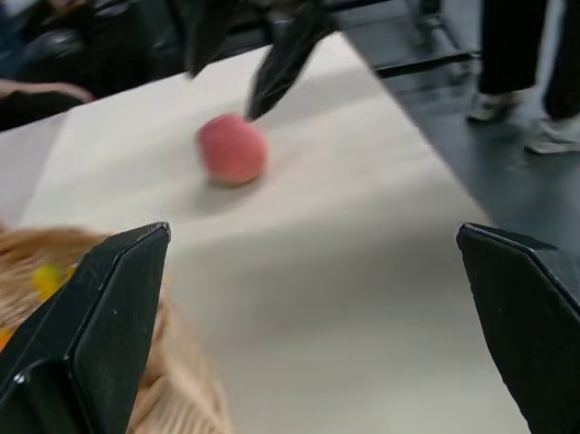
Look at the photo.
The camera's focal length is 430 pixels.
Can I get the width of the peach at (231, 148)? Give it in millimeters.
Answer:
58
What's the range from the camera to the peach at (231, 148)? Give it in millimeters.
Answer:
368
